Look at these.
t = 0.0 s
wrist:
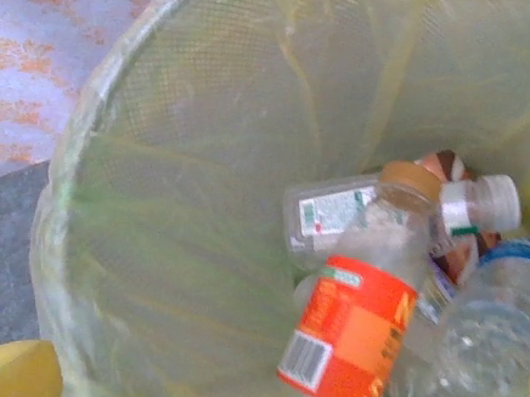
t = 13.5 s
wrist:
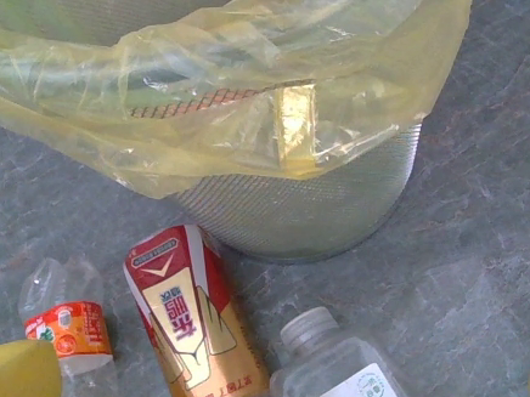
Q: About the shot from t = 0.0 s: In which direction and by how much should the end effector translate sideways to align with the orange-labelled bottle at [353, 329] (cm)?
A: 3.1 cm to the right.
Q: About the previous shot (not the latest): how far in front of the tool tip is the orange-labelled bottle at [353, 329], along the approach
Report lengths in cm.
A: The orange-labelled bottle at [353, 329]: 12.6 cm.
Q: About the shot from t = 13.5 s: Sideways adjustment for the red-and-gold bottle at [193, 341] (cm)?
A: About 6.8 cm to the left, I think.
